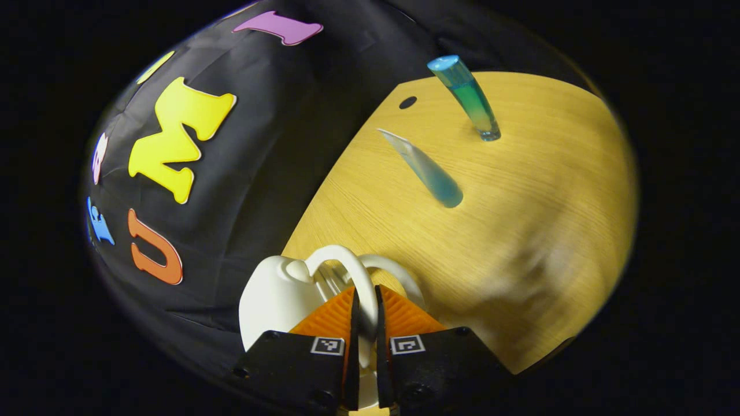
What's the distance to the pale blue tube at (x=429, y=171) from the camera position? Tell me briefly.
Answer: The pale blue tube at (x=429, y=171) is at a depth of 13.6 centimeters.
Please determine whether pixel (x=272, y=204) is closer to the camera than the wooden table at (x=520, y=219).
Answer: No
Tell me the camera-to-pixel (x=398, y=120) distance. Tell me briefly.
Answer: Pixel (x=398, y=120) lies at roughly 34.0 centimeters from the camera.
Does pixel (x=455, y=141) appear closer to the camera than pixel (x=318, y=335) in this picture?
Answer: No
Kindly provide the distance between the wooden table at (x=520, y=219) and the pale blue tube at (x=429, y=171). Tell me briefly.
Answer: The wooden table at (x=520, y=219) and the pale blue tube at (x=429, y=171) are 10.1 centimeters apart.
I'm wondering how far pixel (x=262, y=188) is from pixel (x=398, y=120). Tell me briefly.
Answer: The direct distance between pixel (x=398, y=120) and pixel (x=262, y=188) works out to 36.0 centimeters.
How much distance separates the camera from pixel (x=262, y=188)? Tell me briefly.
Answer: From where the picture was taken, pixel (x=262, y=188) is about 39.0 centimeters away.
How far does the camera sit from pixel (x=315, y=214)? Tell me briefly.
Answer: The estimated depth of pixel (x=315, y=214) from the camera is 43.1 centimeters.
